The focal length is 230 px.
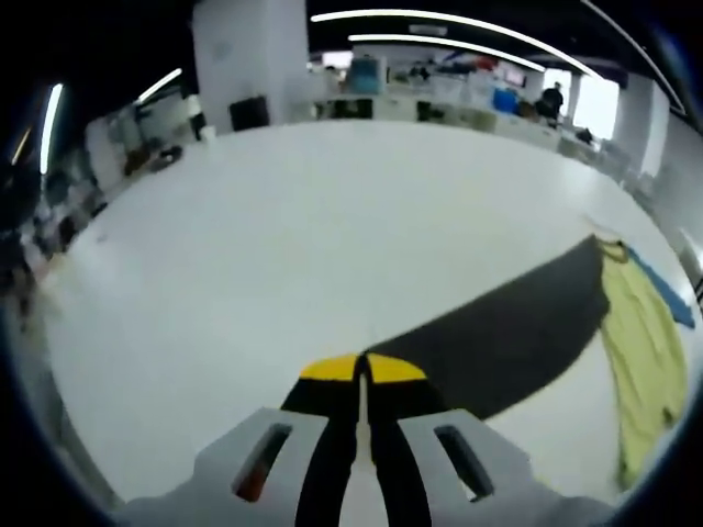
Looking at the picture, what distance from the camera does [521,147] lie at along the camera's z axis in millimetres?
637

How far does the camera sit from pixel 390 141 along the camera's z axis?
57.2 cm

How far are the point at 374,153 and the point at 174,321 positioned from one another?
0.50 meters

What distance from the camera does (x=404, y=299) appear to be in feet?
0.70

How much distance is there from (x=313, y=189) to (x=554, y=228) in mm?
418

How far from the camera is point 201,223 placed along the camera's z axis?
0.33 meters

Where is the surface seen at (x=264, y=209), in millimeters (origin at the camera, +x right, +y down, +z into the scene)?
(-150, -75, 340)

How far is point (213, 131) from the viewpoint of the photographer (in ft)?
2.72

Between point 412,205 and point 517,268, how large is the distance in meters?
0.17

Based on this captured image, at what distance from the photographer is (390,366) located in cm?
9.5

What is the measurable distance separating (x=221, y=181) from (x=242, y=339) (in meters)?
0.42

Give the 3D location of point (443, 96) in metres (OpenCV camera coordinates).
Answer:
(0.764, -1.477, 1.672)

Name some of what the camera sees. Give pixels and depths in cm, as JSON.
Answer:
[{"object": "dark sleeve", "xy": [493, 342], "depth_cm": 15.6}]

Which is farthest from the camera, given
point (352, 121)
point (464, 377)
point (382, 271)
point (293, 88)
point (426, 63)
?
point (426, 63)

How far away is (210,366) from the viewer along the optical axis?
0.531ft

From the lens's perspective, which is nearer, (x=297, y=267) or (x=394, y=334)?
(x=394, y=334)

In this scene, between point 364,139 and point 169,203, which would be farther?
point 364,139

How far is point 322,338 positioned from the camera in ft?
0.61
